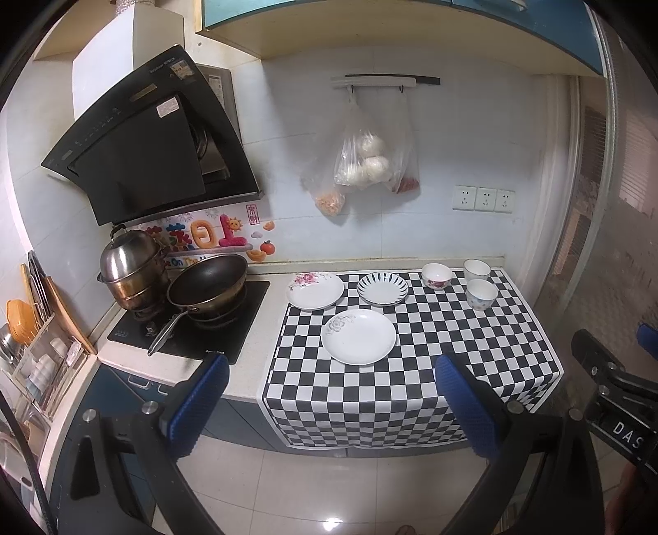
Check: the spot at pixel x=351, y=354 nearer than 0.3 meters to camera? no
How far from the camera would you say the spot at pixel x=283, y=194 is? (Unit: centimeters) roughly 84.3 centimeters
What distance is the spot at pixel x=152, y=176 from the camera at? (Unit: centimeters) roughly 59.8 centimeters
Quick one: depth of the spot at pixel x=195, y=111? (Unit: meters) roughly 0.481 meters
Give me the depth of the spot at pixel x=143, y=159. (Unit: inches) roughly 22.0 inches
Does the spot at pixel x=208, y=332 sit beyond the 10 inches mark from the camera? yes
